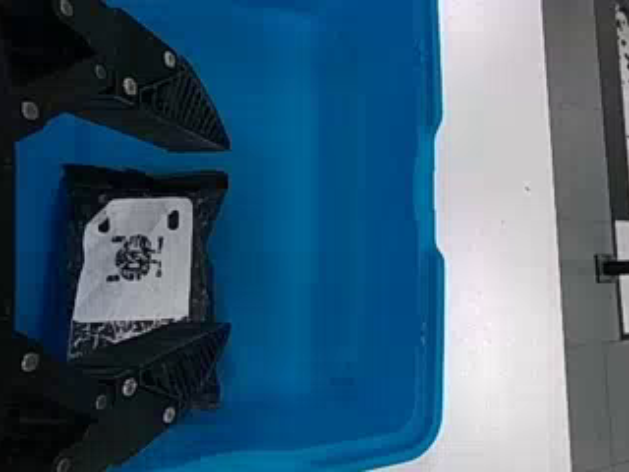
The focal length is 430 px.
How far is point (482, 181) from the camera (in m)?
0.377
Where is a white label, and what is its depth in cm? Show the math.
Position in the image: (134, 278)
Opposite edges: (133, 199), (133, 319)
Apparent size = 319 - 199 = 120 px
Actual size: about 6.4 cm
Depth = focal length * actual size / apparent size = 430 * 6.4 / 120 = 22.9 cm
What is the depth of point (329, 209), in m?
0.313
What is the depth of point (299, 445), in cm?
22.3
